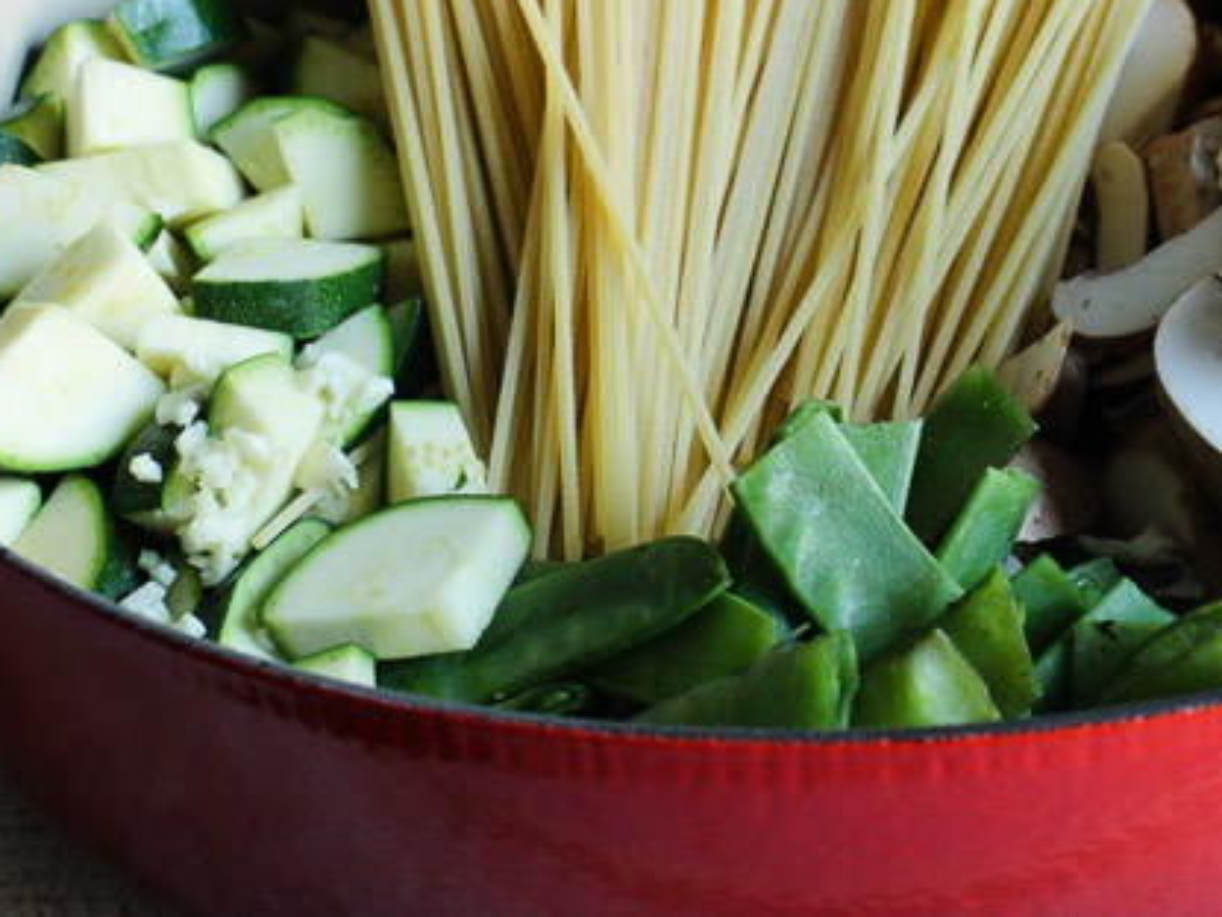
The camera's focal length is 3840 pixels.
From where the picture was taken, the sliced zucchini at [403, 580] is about 55.2 cm away.
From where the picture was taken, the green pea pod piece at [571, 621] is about 55.4 cm away.
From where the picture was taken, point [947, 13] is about 61.4 cm away.
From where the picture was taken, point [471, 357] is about 62.0 cm away.
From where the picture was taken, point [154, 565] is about 57.4 cm away.
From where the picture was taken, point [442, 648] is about 55.1 cm away.
